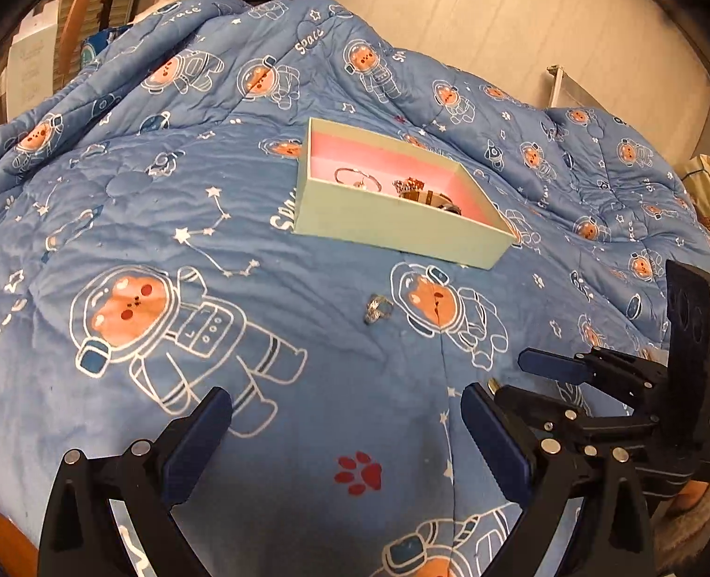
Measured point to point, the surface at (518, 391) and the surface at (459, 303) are 9 cm apart.
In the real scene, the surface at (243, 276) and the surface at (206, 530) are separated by 14 cm, point to point.
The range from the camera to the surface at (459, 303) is 22 cm.
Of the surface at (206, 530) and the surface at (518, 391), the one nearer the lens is the surface at (206, 530).
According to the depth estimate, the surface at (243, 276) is 16 cm from the camera.
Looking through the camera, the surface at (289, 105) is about 36 cm away.
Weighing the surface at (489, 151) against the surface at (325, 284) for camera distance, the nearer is the surface at (325, 284).
